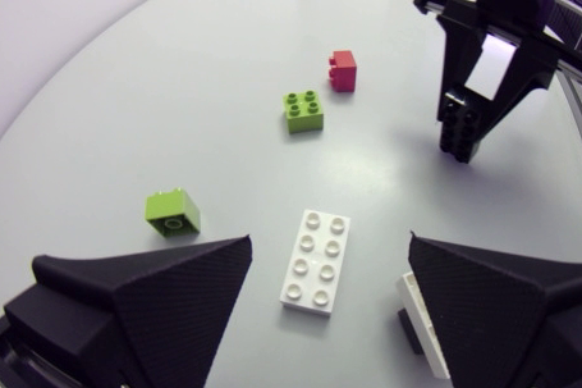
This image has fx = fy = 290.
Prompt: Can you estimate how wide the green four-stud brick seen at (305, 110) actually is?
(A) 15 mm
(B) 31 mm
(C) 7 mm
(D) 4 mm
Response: (B) 31 mm

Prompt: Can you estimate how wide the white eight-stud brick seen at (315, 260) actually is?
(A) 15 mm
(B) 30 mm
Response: (B) 30 mm

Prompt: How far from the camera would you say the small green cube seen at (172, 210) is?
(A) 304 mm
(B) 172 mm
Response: (B) 172 mm

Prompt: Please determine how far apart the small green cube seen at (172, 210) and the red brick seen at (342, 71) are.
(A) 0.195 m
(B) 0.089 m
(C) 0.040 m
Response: (A) 0.195 m

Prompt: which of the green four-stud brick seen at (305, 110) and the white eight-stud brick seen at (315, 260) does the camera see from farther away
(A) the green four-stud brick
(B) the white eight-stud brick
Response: (A) the green four-stud brick

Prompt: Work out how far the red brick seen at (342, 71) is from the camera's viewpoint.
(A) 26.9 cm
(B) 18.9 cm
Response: (A) 26.9 cm

